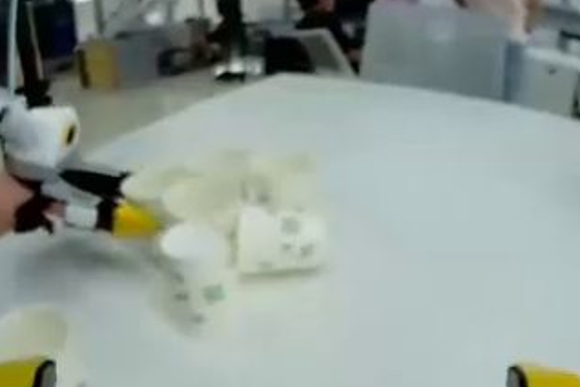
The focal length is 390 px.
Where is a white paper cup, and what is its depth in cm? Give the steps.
Position in the image: (197, 199)
Edges: (163, 205), (241, 205)
Span in the image = 241 - 163 = 78 px
Real span: about 7.1 cm
Distance = focal length * real span / span in the image = 390 * 7.1 / 78 = 35.5 cm
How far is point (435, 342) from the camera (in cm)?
28.6
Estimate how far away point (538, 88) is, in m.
2.17
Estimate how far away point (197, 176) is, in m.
0.40
